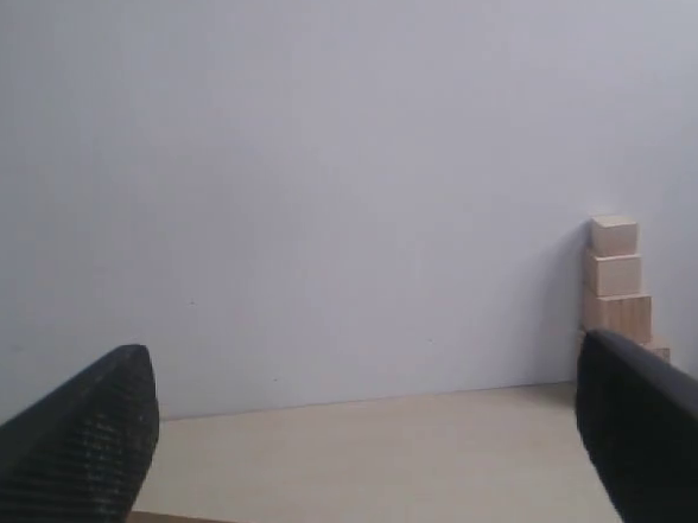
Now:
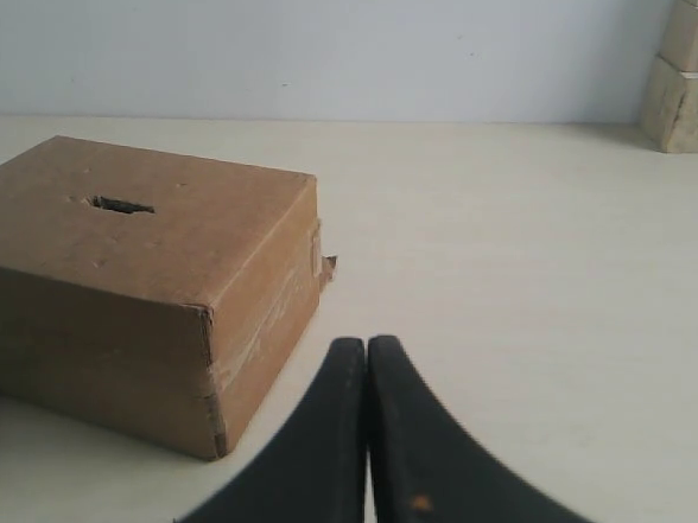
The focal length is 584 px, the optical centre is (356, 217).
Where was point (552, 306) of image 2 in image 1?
out of view
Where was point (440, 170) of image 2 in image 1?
[414, 453]
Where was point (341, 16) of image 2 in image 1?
[318, 320]
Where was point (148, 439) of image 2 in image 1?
out of view
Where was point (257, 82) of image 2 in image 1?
[251, 376]
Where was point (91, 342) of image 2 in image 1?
out of view
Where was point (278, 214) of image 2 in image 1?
out of view
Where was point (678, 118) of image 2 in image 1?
hidden
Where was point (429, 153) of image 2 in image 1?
[403, 433]
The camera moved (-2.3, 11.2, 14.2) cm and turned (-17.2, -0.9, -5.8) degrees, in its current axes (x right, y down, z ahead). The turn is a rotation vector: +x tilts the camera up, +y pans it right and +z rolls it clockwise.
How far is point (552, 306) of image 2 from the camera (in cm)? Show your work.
In image 1: out of view, so can't triangulate
Estimated depth ≈ 40.6 cm
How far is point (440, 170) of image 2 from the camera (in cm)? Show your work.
In image 1: (414, 453)
Lens distortion: small
Corrected for the turn = (414, 453) rotated by (17.2, 0.9, 5.8) degrees = (405, 271)
Disparity in y = 271 − 170 = 101 px
Pixels from centre = 271 − 217 = 54 px
Depth = (focal length × move down − pixels from centre × move ahead) ÷ disparity = (584 × 11.2 − 54 × 14.2) ÷ 101 = (6540.8 − 766.8) ÷ 101 = 5774 ÷ 101 = 57.2 cm
